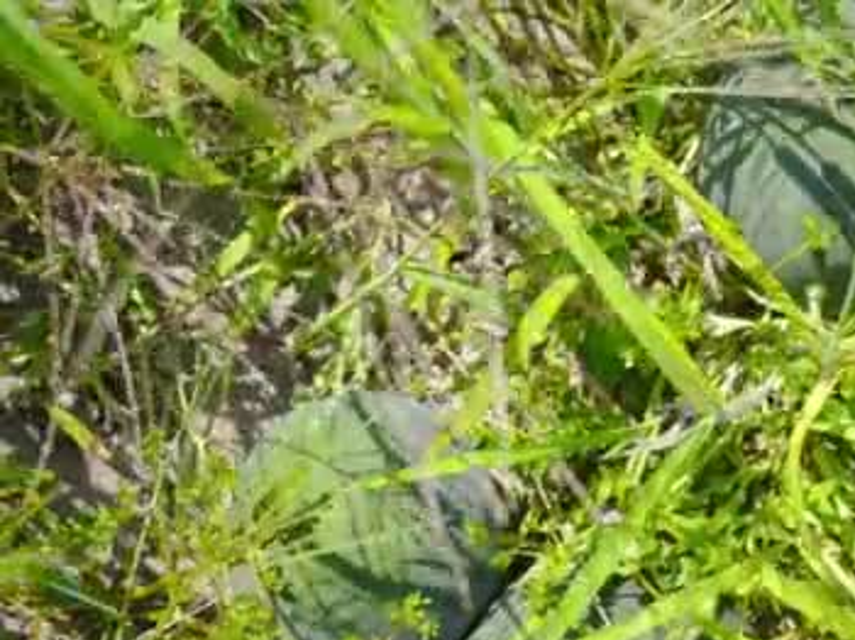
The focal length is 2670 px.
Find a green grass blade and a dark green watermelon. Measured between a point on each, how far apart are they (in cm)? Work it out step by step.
Green grass blade: pixel (604, 274), depth: about 178.5 cm
Dark green watermelon: pixel (370, 528), depth: about 193.1 cm
Gap in the image plane: about 24.9 cm
Depth gap = 193.1 - 178.5 = 14.6 cm
Total distance = sqrt(gap in the image plane^2 + depth gap^2) = sqrt(24.9^2 + 14.6^2) = 28.9 cm
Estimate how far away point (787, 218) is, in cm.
195.0
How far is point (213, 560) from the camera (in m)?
1.953
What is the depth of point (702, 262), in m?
2.085
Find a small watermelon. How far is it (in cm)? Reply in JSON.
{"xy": [812, 184], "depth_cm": 194.7}
